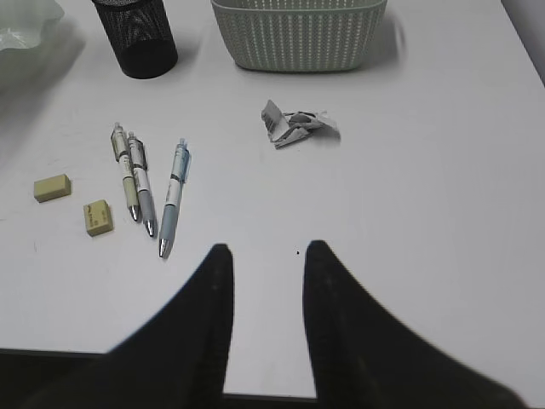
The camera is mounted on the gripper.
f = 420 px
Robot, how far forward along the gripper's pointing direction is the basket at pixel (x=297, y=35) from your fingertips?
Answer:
392 millimeters
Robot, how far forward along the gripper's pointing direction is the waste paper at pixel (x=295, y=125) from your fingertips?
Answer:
322 millimeters
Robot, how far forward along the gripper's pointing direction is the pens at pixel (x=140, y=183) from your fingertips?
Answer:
280 millimeters
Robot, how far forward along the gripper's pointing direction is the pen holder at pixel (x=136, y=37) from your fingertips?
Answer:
420 millimeters
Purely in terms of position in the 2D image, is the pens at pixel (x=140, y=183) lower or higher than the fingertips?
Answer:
higher
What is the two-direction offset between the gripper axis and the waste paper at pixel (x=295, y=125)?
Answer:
32 millimeters to the right, 46 millimeters down
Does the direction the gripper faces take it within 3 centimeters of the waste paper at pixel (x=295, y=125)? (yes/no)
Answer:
no
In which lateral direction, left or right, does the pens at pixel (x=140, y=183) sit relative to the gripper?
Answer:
left
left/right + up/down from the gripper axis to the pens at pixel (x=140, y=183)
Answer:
122 millimeters to the left, 92 millimeters down
